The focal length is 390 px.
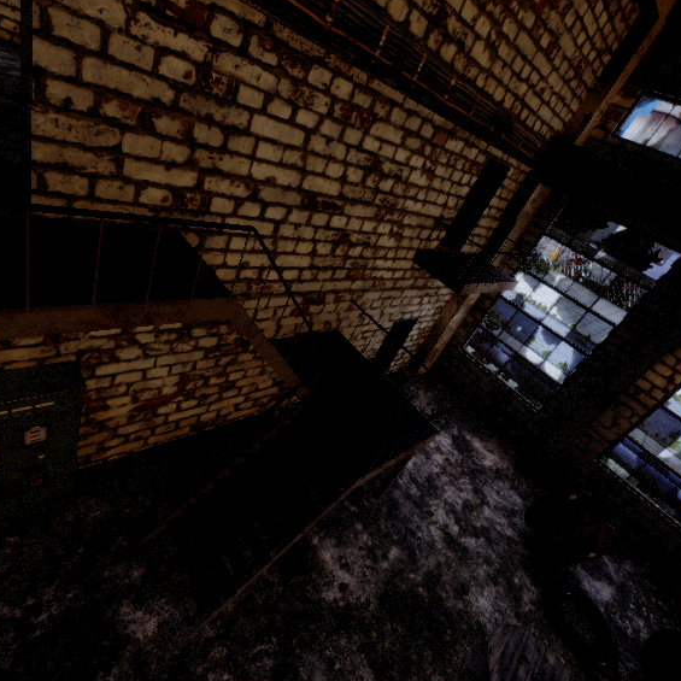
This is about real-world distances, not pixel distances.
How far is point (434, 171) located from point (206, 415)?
6319 mm

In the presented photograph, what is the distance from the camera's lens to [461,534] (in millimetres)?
8393

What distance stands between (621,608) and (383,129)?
10.7 m

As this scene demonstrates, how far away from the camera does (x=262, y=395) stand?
27.3 ft

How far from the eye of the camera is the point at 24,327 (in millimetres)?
2793

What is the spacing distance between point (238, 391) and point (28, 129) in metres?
5.26

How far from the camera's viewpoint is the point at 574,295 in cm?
3749

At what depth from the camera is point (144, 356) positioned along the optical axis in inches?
218

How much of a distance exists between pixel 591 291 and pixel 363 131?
156 feet

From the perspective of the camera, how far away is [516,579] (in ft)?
26.5

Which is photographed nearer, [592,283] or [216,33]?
[216,33]

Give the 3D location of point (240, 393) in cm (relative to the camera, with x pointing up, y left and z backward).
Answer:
(-105, 202, -773)

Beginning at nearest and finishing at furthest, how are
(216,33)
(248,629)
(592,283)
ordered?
(216,33), (248,629), (592,283)

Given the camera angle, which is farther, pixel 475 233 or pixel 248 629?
pixel 475 233

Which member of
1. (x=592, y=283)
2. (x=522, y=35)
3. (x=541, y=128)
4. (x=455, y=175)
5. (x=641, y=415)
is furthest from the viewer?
(x=592, y=283)

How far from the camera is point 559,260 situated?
150 feet

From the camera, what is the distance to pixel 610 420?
993 centimetres

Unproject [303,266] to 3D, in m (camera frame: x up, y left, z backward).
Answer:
(1.25, 0.65, -6.48)

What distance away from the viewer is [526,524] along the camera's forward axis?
371 inches

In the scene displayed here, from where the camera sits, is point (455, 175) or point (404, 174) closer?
point (404, 174)

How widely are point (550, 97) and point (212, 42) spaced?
293 inches

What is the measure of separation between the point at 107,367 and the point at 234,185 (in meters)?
3.03

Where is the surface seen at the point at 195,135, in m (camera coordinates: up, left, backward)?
(2.21, 1.56, -4.02)
